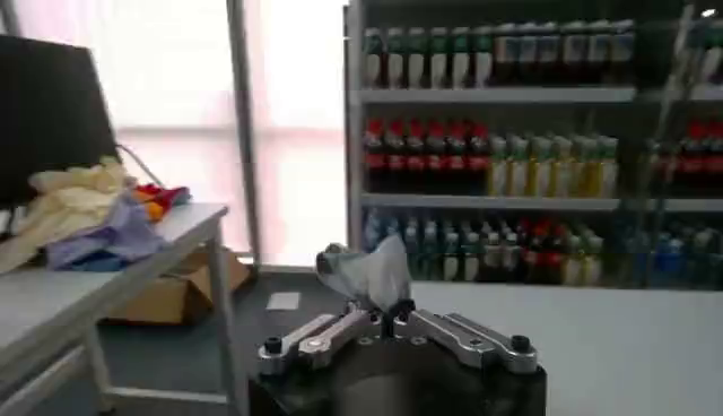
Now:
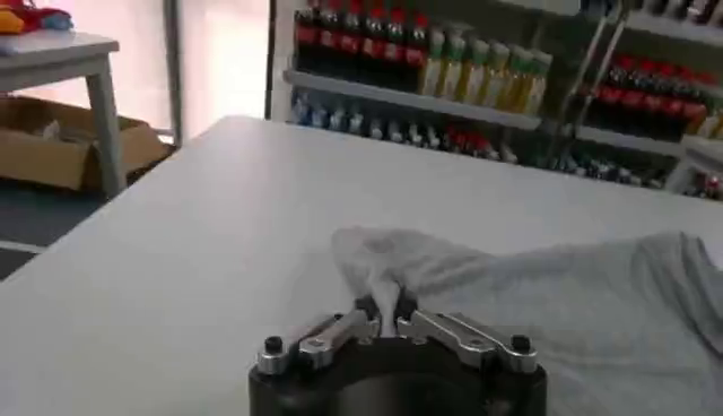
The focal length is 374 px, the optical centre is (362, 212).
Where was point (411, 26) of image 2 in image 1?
[472, 137]
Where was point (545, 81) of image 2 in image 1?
[615, 163]
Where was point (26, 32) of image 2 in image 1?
[163, 214]
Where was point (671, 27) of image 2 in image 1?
out of view
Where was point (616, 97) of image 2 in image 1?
[698, 165]
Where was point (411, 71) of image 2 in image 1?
[478, 176]
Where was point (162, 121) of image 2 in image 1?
[240, 245]
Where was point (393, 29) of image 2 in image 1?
[455, 143]
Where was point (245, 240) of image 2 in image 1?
out of view
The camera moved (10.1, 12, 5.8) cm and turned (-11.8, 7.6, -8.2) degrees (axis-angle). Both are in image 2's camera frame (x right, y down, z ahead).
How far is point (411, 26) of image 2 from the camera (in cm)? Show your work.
In image 1: (472, 137)
Lens distortion: small
Without the rotation = (472, 137) rotated by (11.8, -7.6, 8.2) degrees = (440, 70)
Parallax in y = 70 - 26 = 44 px
Pixels from centre = 70 - 212 = -142 px
Depth = (focal length * move down - pixels from centre * move ahead) / parallax = (374 * 12 - (-142) * 5.8) / 44 = (4488 - (-823.6)) / 44 = 5311.6 / 44 = 120.7 cm
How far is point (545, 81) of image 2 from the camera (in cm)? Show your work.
In image 1: (615, 163)
Lens distortion: small
Without the rotation = (615, 163) rotated by (11.8, -7.6, 8.2) degrees = (566, 121)
Parallax in y = 121 - 81 = 40 px
Pixels from centre = 121 - 212 = -91 px
Depth = (focal length * move down - pixels from centre * move ahead) / parallax = (374 * 12 - (-91) * 5.8) / 40 = (4488 - (-527.8)) / 40 = 5015.8 / 40 = 125.4 cm
